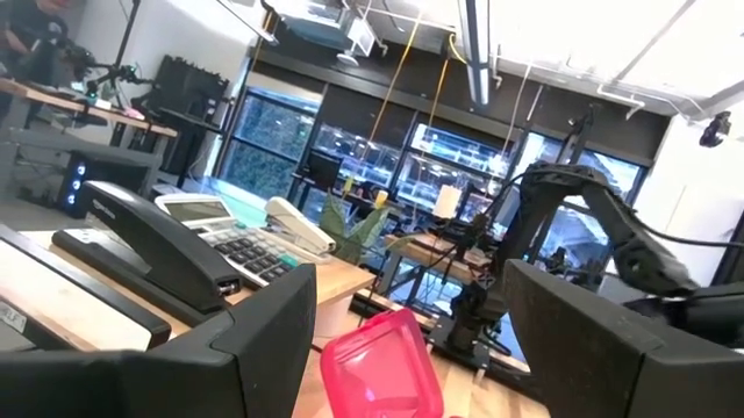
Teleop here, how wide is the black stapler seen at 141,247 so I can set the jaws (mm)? 58
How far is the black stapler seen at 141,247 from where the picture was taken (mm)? 273
